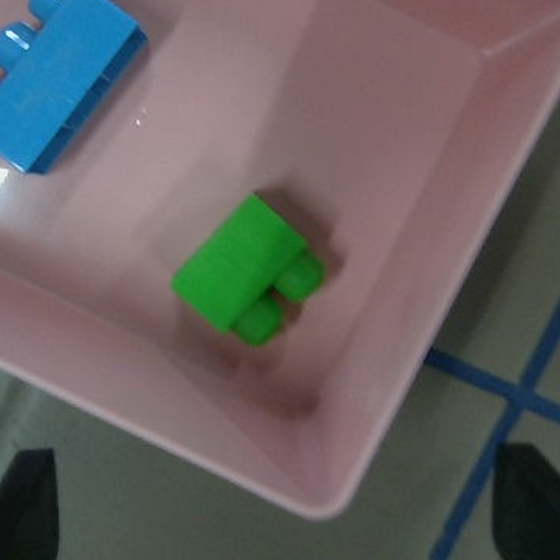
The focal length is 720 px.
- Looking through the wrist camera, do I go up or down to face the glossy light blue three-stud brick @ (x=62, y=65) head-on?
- up
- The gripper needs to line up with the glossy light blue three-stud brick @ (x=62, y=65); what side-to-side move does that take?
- 8.9 cm to the left
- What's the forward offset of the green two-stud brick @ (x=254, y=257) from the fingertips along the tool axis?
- 20.1 cm
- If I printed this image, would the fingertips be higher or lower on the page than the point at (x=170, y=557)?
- higher
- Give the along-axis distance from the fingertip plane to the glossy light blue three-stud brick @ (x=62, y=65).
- 20.8 cm
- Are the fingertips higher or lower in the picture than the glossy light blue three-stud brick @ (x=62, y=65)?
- lower
